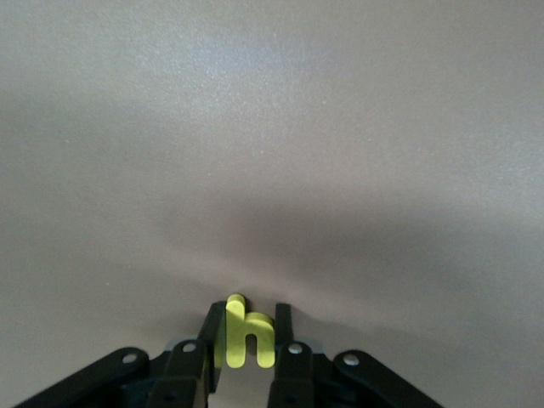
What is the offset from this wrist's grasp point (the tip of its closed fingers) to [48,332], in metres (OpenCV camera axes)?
(-0.106, 0.006, 0.005)

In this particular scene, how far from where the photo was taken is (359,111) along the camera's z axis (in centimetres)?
14.0

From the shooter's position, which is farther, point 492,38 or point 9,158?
point 9,158

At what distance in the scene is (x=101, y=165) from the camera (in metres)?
0.15

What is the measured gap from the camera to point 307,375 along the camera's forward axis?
9.9cm

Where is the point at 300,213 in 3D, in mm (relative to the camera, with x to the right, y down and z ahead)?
(12, 4, 149)

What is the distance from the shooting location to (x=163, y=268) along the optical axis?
15.8 centimetres

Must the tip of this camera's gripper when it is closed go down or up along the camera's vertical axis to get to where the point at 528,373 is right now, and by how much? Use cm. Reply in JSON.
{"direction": "down", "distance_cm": 1.9}

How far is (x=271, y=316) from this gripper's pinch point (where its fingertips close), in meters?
0.01

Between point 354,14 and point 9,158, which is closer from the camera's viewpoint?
point 354,14

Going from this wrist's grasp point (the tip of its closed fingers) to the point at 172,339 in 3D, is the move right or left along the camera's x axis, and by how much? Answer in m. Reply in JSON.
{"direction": "left", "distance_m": 0.040}

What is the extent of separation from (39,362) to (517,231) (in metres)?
0.24

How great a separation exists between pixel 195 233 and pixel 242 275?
30mm

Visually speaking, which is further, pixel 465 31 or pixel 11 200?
pixel 11 200

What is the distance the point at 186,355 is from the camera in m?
0.11

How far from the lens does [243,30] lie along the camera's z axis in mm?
139

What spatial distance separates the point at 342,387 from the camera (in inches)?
4.10

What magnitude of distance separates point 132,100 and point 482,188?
0.522 ft

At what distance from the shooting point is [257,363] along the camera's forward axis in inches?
6.40

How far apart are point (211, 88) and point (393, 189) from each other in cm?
9.2

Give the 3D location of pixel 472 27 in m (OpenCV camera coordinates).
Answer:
(0.080, -0.072, 0.131)

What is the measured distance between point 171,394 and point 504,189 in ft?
0.49

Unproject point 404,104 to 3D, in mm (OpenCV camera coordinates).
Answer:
(55, -43, 138)

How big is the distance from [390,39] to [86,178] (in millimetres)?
149

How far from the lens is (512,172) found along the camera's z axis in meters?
0.14
